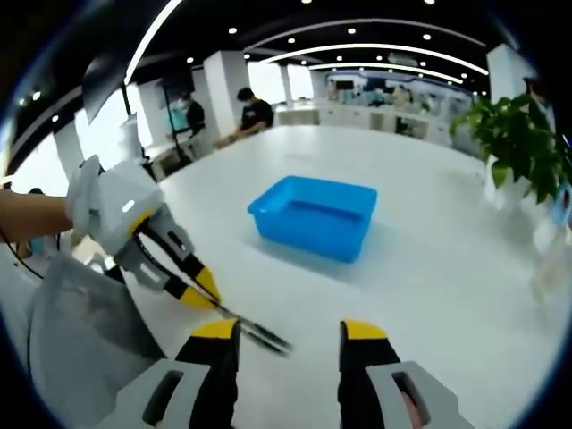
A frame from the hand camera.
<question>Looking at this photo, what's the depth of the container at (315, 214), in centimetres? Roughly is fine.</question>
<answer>33 cm</answer>
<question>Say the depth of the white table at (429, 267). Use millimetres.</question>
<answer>208 mm</answer>
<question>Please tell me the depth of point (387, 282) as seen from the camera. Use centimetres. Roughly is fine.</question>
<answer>21 cm</answer>
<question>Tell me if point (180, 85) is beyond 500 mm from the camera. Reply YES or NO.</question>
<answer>YES</answer>
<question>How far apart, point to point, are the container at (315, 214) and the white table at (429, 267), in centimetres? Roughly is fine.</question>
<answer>21 cm</answer>
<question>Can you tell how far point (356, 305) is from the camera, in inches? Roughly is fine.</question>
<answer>8 in</answer>
